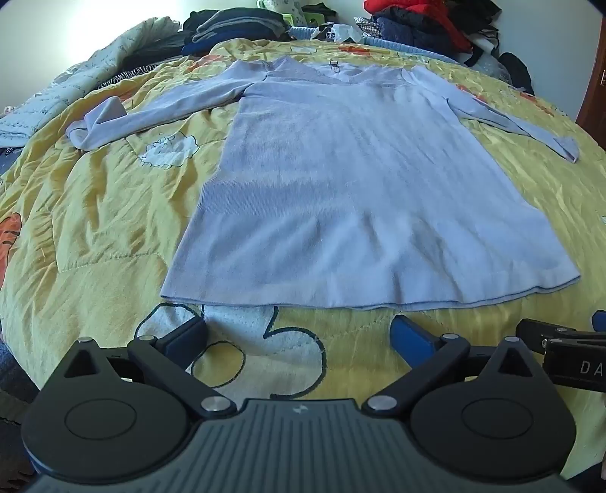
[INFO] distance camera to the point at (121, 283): 6 inches
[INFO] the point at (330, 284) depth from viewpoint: 6 inches
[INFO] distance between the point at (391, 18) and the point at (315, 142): 64 inches
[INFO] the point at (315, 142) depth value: 10 inches
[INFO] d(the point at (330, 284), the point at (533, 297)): 6 inches
